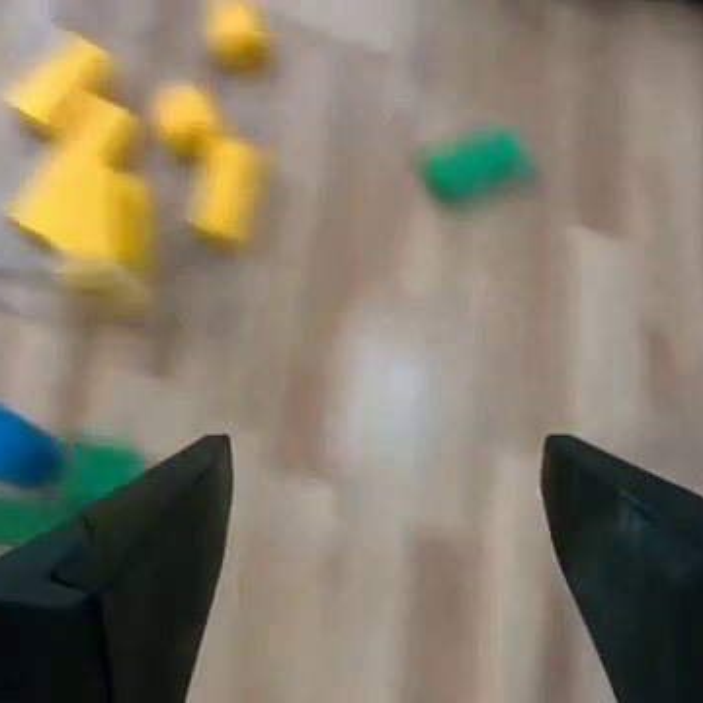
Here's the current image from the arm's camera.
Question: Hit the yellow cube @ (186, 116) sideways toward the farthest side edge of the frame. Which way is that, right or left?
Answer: Right.

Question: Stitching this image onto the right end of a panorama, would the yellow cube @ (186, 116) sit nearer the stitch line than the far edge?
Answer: Yes.

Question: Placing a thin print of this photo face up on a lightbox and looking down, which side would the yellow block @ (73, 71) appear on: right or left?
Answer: Left.

